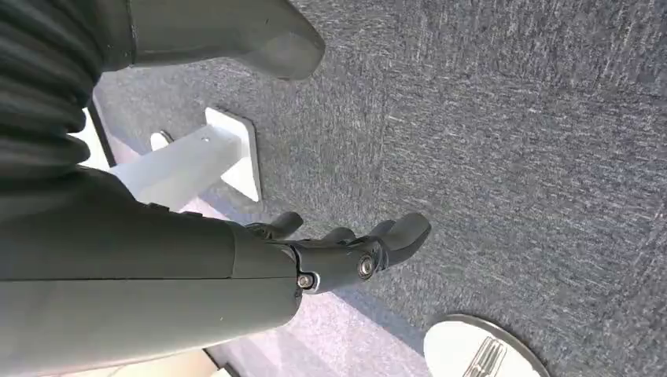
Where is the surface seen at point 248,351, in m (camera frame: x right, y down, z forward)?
(-0.564, 1.057, 2.224)

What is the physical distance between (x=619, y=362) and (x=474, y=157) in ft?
1.51

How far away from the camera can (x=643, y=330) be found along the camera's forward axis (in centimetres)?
57.1

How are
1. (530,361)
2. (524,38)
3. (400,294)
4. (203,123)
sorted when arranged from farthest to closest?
(203,123)
(400,294)
(530,361)
(524,38)

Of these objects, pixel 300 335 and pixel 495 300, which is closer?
pixel 495 300

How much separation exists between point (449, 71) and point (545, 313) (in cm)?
51.5

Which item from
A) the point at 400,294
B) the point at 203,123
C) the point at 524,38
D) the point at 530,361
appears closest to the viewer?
the point at 524,38

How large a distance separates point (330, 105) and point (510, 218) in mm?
472

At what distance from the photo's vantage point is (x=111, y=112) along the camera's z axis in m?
2.14

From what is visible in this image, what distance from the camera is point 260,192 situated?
48.84 inches

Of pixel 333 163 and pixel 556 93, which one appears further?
pixel 333 163

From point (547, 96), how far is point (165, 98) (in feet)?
4.80

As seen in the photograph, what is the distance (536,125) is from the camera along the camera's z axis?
54.9 cm

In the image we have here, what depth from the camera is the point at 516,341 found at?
73.8 centimetres

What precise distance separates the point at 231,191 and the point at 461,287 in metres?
0.96

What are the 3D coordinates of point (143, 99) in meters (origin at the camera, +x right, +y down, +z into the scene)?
(-0.934, -0.450, 1.657)

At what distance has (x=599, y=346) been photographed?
24.85 inches

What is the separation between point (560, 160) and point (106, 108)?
2.49m

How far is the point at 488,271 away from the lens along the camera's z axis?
72.9 centimetres

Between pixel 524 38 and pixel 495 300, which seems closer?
pixel 524 38

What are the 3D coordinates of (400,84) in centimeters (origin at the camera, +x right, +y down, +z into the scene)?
(13.4, -21.4, 68.2)

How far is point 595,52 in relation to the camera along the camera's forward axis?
46.2 cm

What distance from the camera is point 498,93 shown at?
56.7 cm
